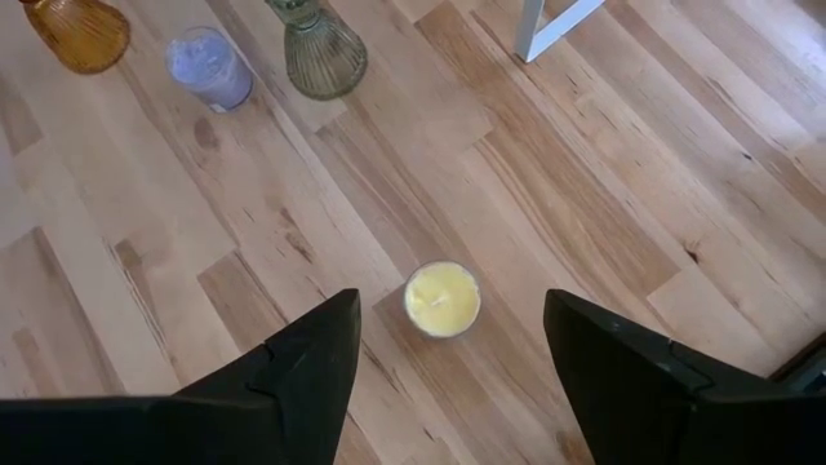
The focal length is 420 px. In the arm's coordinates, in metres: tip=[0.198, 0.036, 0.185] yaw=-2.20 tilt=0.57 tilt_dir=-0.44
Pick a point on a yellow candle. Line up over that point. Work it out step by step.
Yellow candle: pixel (443, 301)
Where the gripper would land: (469, 314)
Offset right in the image ≈ -0.016 m
Offset up in the image ≈ 0.008 m
Image right, in the arm's axes = (cos(yaw), sin(yaw)) = (cos(-2.20), sin(-2.20)) = (-0.589, -0.808)
Image up, in the arm's axes = (-sin(yaw), cos(yaw)) = (0.808, -0.589)
Move = offset right × image right + offset up × image up = -0.016 × (-0.589, -0.808) + 0.008 × (0.808, -0.589) = (0.016, 0.008) m
New position = tip + move = (0.198, 0.036) + (0.016, 0.008) = (0.214, 0.044) m
Distance to move = √(0.016² + 0.008²) = 0.018 m
Lined up before the move (within 0.02 m)? 0.018 < 0.02, so yes
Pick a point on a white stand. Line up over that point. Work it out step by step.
White stand: pixel (529, 39)
Where the gripper would land: (469, 314)
Offset right in the image ≈ 0.050 m
Offset up in the image ≈ 0.205 m
Image right, in the arm's axes = (cos(yaw), sin(yaw)) = (cos(-2.20), sin(-2.20)) = (-0.589, -0.808)
Image up, in the arm's axes = (-sin(yaw), cos(yaw)) = (0.808, -0.589)
Move = offset right × image right + offset up × image up = 0.050 × (-0.589, -0.808) + 0.205 × (0.808, -0.589) = (0.136, -0.161) m
New position = tip + move = (0.198, 0.036) + (0.136, -0.161) = (0.334, -0.125) m
Distance to move = √(0.136² + (-0.161)²) = 0.211 m
Lined up before the move (within 0.02 m)? 0.211 ≥ 0.02, so no
